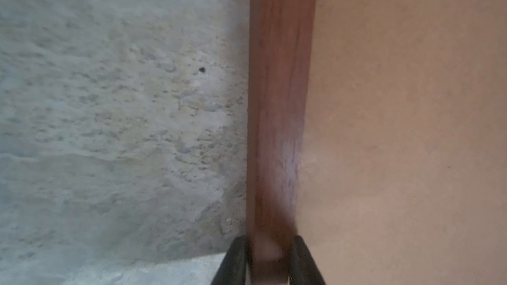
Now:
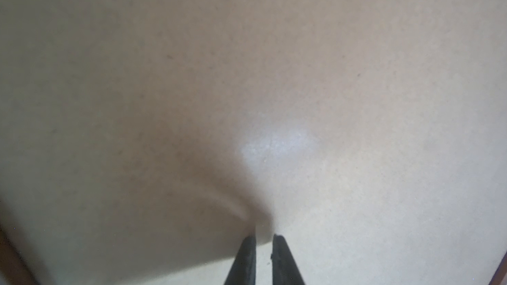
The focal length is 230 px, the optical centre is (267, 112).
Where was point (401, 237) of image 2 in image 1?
[480, 262]
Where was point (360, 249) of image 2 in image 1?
[440, 268]
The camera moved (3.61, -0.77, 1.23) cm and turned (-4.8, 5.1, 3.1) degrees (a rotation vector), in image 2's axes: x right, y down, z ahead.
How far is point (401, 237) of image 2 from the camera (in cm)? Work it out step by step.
Same point in image 1: (480, 262)
Lens distortion: small, but non-square pixels can throw off triangulation
Estimated depth: about 14.3 cm
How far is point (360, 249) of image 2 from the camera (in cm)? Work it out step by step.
Same point in image 1: (440, 268)
Lens distortion: small, but non-square pixels can throw off triangulation
Estimated depth: about 13.2 cm
